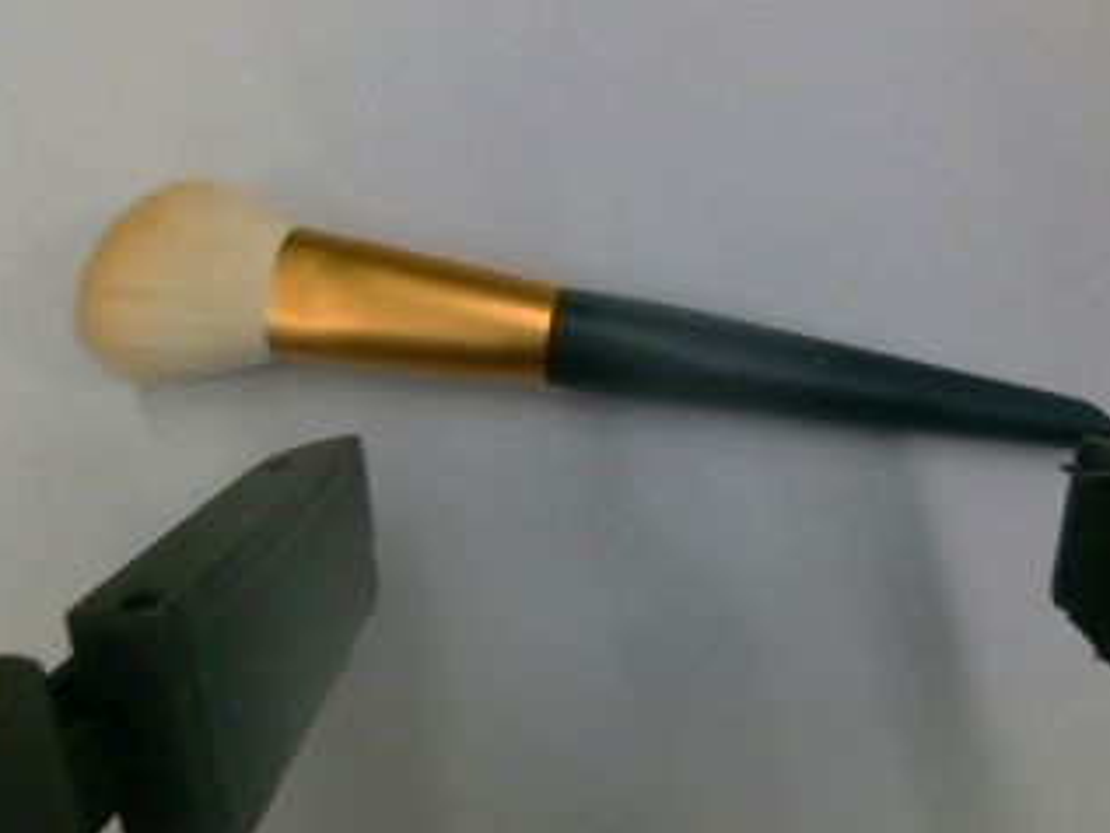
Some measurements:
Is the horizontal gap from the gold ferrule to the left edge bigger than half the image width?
No
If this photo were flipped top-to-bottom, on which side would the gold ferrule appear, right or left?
Left
